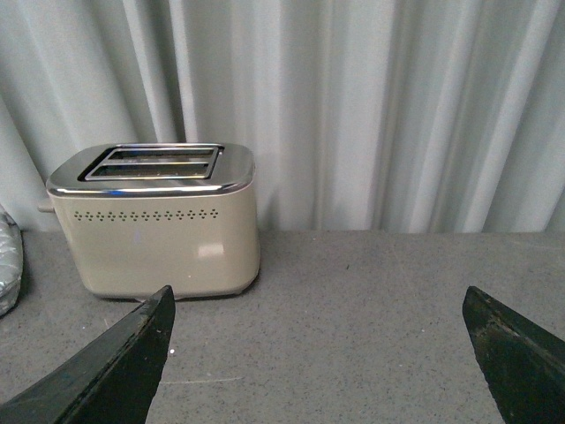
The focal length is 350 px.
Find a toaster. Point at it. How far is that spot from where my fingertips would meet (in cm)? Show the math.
Where the fingertips would meet: at (310, 295), depth ≈ 10.0 cm
Toaster: at (159, 222), depth ≈ 41.9 cm
Ahead = object depth - fingertip depth = 41.9 - 10.0 = 31.9 cm
Right of the fingertips ≈ -15.5 cm
Down from the fingertips ≈ -1.5 cm
Distance = sqrt(ahead^2 + right^2 + down^2) = sqrt(31.9^2 + (-15.5)^2 + (-1.5)^2) = 35.5 cm
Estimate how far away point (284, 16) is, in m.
0.484
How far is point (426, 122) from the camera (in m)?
0.572
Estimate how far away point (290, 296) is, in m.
0.509
